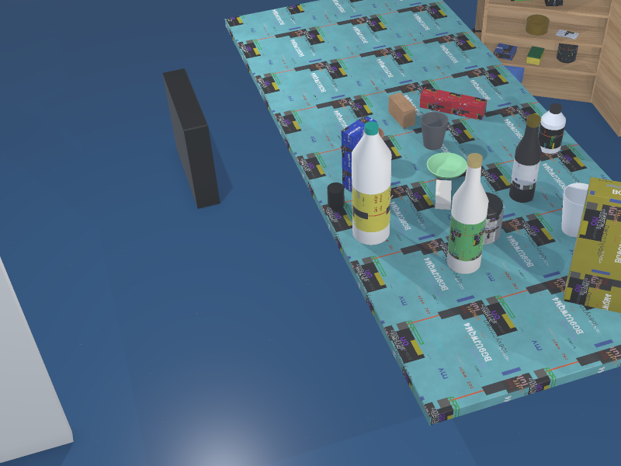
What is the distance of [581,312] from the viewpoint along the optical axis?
1.814 metres

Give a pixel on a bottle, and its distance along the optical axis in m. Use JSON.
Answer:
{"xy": [371, 187], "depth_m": 1.876}

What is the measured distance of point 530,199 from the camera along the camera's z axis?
207.9 cm

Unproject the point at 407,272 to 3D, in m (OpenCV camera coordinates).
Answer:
(0.220, 0.090, 1.923)

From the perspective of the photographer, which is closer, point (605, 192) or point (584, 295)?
point (605, 192)

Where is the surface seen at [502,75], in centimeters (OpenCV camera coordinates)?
(56.4, -46.1, 249.4)

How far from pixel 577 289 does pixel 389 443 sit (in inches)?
37.05

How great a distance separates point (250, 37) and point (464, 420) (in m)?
1.370

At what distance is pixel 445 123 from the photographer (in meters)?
2.224

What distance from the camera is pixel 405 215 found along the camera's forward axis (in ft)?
6.775

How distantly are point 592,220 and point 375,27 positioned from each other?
4.209 feet

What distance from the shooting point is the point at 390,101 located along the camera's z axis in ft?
7.712

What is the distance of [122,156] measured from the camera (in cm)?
361.5

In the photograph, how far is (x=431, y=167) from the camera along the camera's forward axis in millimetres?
2181

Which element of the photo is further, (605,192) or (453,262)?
(453,262)

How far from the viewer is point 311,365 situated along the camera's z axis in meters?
2.752

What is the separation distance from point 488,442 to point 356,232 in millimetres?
911

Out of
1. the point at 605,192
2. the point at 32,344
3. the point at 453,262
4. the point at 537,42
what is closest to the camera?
the point at 605,192
